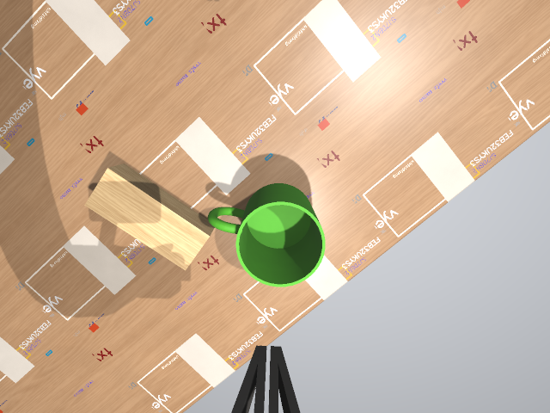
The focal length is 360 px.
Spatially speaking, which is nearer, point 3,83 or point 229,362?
point 3,83

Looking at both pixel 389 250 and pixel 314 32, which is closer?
pixel 314 32

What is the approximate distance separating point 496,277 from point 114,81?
1392 millimetres

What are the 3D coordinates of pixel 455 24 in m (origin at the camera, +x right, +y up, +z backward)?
(0.205, 0.206, -0.411)

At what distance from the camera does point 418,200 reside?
456 millimetres

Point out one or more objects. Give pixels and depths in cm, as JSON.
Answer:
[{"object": "mug", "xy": [276, 235], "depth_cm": 46.1}, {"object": "block", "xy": [149, 214], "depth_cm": 41.1}]

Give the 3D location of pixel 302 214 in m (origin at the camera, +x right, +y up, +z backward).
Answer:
(0.035, -0.010, -0.455)

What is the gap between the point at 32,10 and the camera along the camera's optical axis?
40.5cm

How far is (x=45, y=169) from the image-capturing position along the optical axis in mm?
444

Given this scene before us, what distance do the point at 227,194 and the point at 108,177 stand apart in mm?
136

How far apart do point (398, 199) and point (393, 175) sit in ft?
0.104

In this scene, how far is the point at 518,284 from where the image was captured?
1.321m

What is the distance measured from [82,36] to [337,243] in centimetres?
38.8

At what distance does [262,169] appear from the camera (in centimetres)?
44.6

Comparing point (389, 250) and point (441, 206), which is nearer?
point (441, 206)

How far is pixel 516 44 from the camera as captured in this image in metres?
0.416

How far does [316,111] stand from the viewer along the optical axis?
1.414ft

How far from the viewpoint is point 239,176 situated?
448 mm
